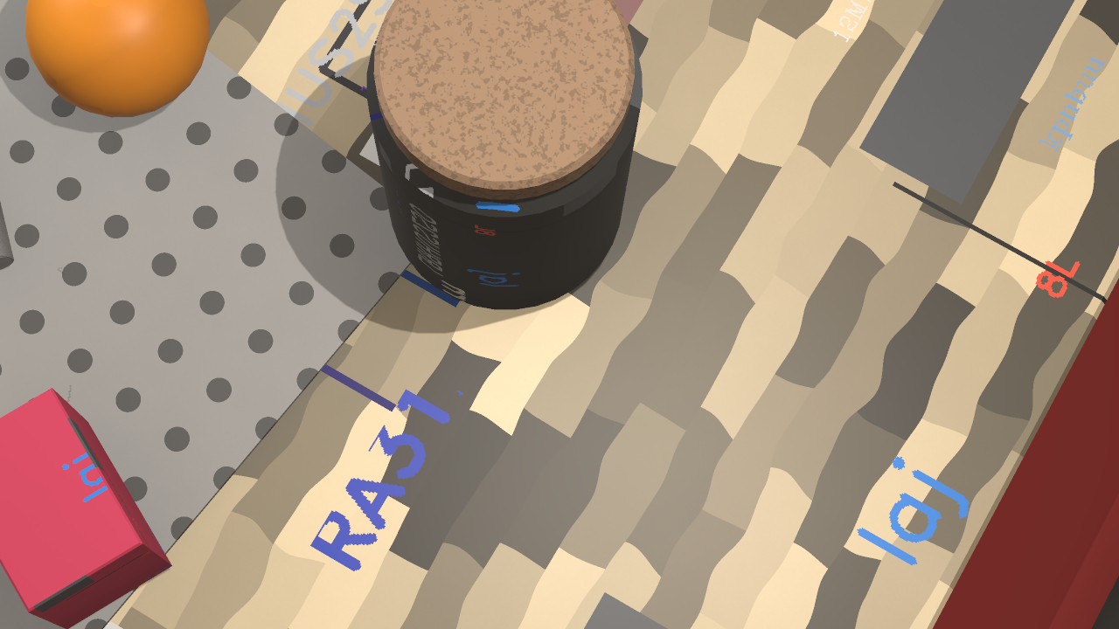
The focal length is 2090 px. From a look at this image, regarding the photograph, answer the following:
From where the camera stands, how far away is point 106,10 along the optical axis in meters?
0.746

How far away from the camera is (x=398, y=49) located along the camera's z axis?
0.653m

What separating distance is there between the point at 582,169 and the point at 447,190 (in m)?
0.044

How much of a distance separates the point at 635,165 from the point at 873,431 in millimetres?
136

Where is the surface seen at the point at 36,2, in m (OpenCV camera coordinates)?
(-0.190, -0.113, 0.757)

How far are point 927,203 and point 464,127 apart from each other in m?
0.232

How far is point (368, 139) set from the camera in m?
0.805

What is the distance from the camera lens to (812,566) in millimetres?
769

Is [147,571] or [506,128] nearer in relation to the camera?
[506,128]

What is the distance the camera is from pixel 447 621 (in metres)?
0.762

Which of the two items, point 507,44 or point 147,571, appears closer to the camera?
point 507,44

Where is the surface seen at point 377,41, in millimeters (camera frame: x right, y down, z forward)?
(-57, -86, 655)

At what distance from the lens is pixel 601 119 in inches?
25.55

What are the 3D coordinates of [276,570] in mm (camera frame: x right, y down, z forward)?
(-103, 94, 765)

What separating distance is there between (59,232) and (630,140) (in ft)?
0.807

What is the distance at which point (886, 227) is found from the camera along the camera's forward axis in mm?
801

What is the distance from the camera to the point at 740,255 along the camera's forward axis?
2.614ft

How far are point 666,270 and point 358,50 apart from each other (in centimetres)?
14.8

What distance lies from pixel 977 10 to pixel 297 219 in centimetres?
27.9

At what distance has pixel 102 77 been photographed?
0.752 m
